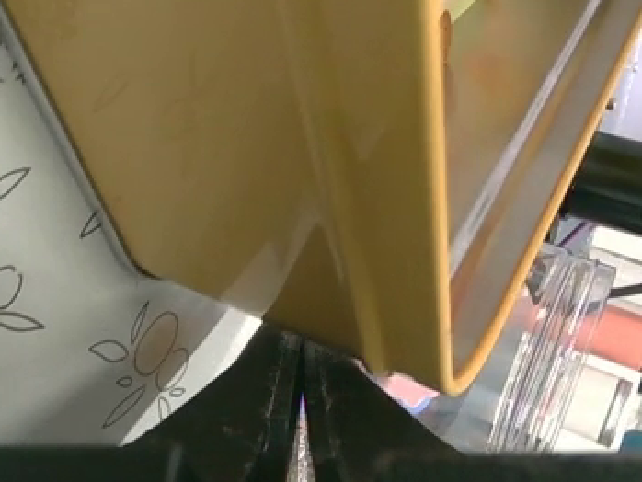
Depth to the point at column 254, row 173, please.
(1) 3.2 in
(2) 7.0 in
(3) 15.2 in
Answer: (1)
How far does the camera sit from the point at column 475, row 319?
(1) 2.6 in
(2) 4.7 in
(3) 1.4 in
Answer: (2)
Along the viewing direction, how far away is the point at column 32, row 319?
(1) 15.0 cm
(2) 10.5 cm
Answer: (2)
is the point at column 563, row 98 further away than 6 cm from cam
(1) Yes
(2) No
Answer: (1)
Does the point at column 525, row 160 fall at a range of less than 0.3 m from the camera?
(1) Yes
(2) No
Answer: (1)
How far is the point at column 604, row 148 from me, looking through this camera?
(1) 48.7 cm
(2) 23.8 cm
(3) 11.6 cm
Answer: (1)
